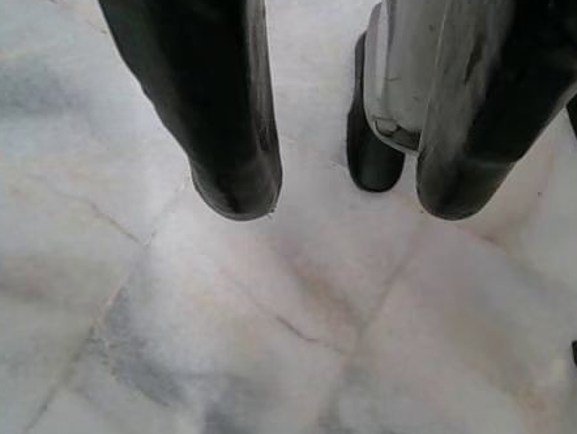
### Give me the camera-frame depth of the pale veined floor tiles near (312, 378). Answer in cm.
61.2

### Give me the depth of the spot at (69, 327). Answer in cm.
61.4

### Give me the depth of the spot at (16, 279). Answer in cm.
61.6

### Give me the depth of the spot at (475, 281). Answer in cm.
61.3

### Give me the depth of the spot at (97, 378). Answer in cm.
61.2

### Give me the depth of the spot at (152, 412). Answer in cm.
61.1

